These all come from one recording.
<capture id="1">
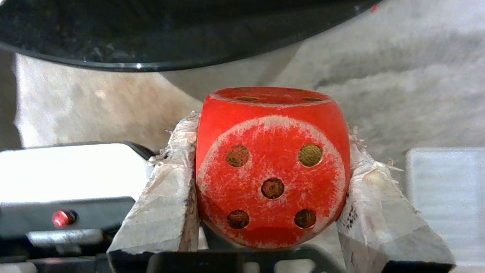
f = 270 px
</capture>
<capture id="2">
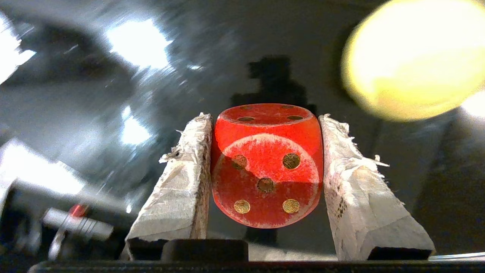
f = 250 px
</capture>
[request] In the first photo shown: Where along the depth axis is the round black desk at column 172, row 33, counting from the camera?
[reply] 27.8 cm
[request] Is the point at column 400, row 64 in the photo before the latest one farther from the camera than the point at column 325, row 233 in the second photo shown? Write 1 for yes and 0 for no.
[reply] 1
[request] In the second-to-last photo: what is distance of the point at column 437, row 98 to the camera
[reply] 67.4 cm
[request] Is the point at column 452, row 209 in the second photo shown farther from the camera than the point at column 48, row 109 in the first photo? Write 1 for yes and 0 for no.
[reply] 0
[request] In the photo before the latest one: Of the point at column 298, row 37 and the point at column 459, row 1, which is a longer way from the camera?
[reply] The point at column 459, row 1
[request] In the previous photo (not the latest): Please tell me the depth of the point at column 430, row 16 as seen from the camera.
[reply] 69.2 cm
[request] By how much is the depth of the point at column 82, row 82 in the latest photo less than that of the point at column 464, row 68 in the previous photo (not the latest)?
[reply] 48.9 cm
